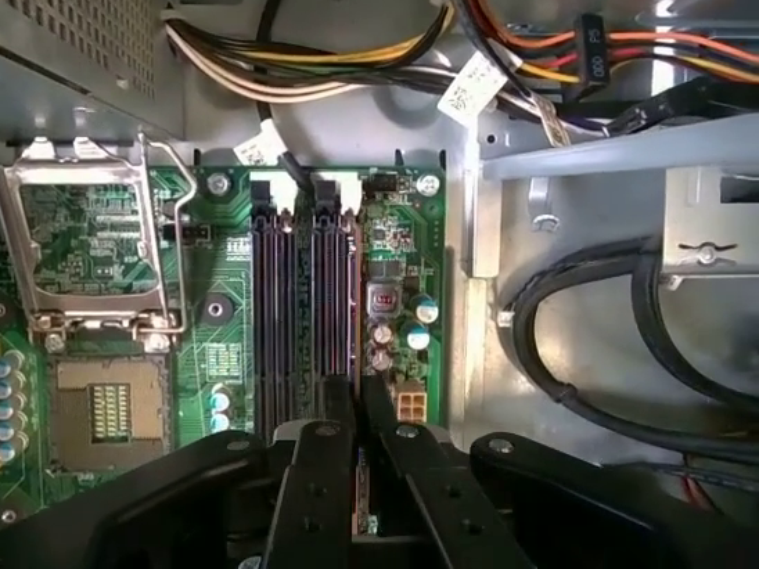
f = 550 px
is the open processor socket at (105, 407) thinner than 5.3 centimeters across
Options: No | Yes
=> Yes
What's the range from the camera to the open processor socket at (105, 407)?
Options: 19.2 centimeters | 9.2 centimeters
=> 19.2 centimeters
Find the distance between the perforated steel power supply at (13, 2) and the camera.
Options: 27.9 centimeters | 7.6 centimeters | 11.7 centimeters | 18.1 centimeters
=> 7.6 centimeters
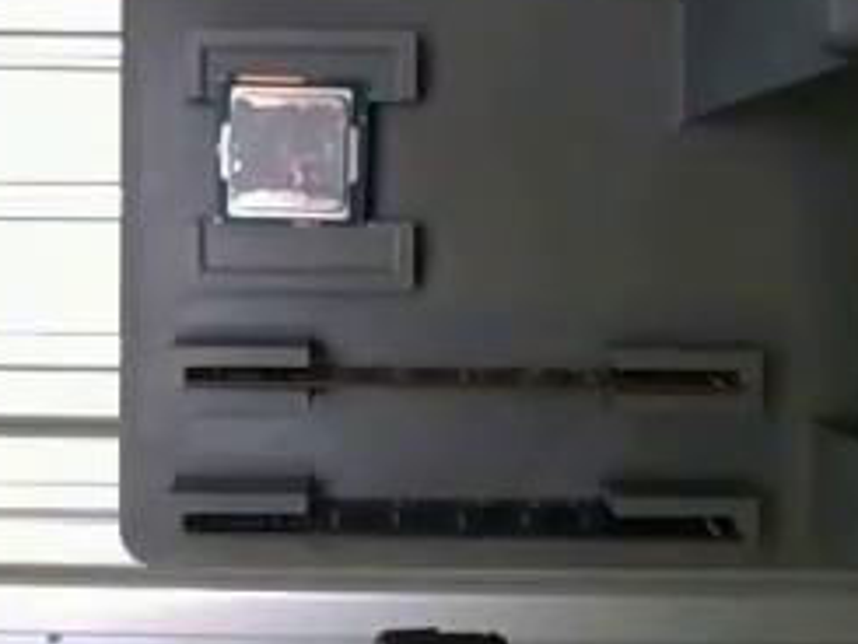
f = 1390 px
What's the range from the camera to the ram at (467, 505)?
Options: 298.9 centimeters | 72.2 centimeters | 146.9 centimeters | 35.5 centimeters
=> 35.5 centimeters
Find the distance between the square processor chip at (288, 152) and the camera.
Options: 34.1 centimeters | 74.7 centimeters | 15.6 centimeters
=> 34.1 centimeters
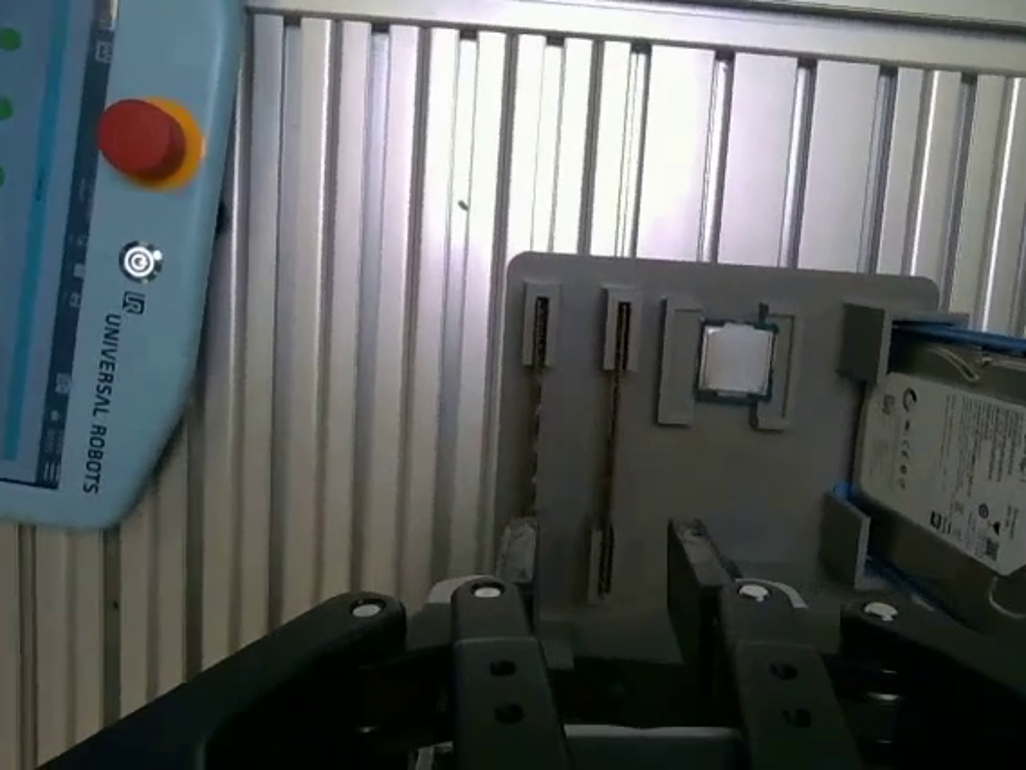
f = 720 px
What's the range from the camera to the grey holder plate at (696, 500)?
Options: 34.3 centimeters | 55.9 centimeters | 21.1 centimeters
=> 34.3 centimeters
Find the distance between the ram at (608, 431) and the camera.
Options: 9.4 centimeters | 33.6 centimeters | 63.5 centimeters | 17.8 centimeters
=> 33.6 centimeters
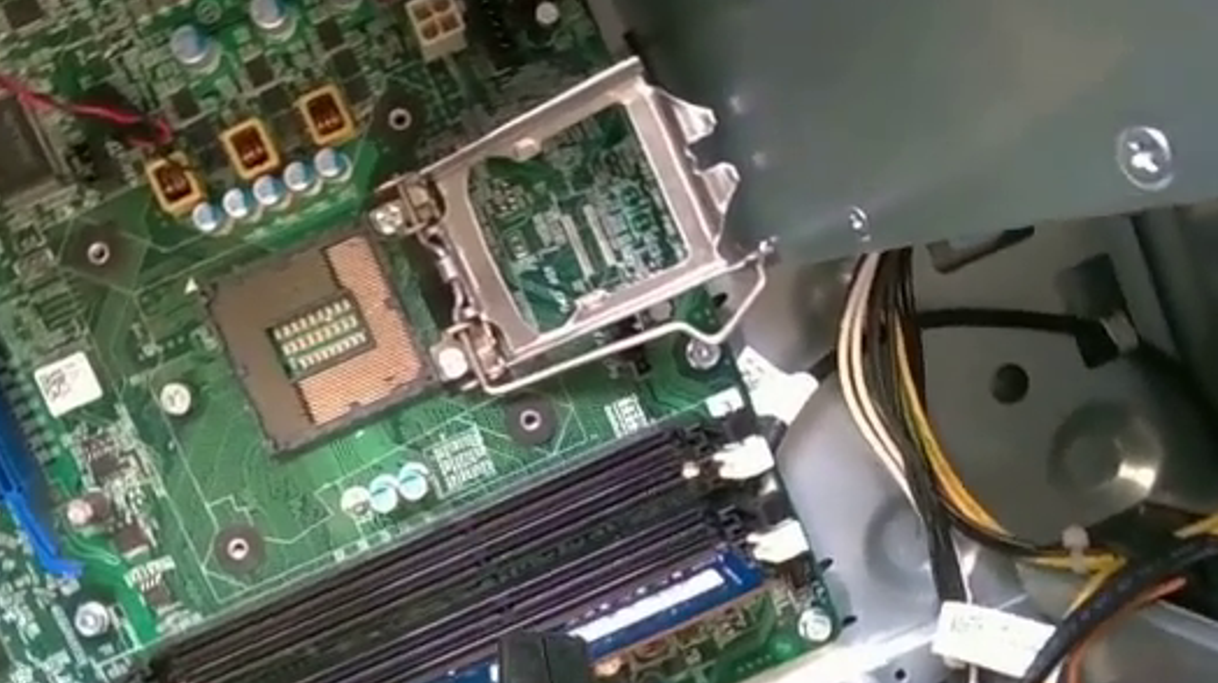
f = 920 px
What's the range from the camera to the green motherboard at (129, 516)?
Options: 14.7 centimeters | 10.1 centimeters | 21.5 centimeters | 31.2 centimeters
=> 21.5 centimeters
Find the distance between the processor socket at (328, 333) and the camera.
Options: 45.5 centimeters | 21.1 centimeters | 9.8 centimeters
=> 21.1 centimeters
